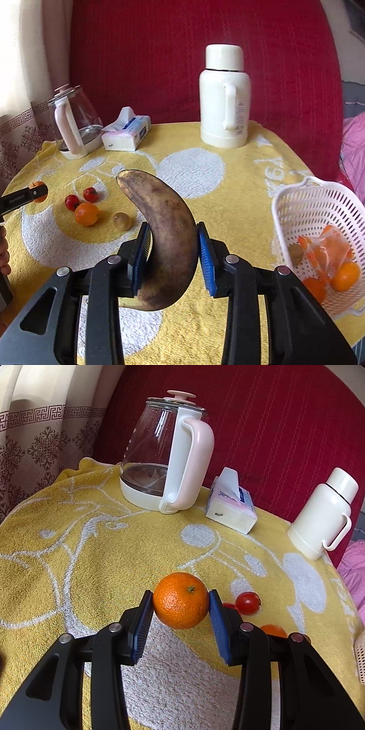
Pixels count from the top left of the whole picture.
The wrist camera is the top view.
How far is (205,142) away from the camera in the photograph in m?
0.426

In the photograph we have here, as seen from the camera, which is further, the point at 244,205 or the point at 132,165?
the point at 132,165

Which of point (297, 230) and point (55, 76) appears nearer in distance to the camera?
point (297, 230)

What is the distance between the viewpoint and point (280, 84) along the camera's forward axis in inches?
27.80

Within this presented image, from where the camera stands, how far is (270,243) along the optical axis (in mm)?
205

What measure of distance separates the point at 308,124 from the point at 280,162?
2.308ft

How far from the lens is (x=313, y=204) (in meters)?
0.193

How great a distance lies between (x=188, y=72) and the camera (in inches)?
29.77

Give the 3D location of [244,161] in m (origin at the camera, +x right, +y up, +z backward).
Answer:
(0.129, 0.043, -0.345)

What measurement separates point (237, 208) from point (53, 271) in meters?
0.297

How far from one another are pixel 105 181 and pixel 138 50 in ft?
2.695

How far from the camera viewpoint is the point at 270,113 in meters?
0.782

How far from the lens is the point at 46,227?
235mm

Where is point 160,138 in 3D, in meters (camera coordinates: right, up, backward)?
(-0.057, 0.116, -0.450)

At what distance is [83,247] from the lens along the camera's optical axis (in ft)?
0.689

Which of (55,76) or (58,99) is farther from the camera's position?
(55,76)

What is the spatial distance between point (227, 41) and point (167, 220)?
970mm

